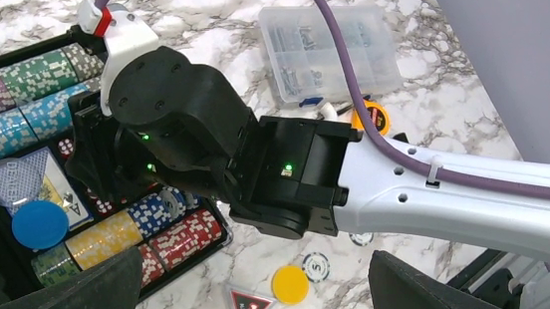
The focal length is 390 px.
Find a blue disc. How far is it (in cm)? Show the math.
Pixel: (40, 223)
Endpoints: (40, 200), (40, 248)
Span in pixels = 248 - 200 = 48 px
Physical span ≈ 4.9 cm
Distance = focal length · physical span / span in pixels = 390 · 4.9 / 48 = 39.8 cm
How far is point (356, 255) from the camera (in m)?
0.552
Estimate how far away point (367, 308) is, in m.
0.543
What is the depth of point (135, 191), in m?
0.365
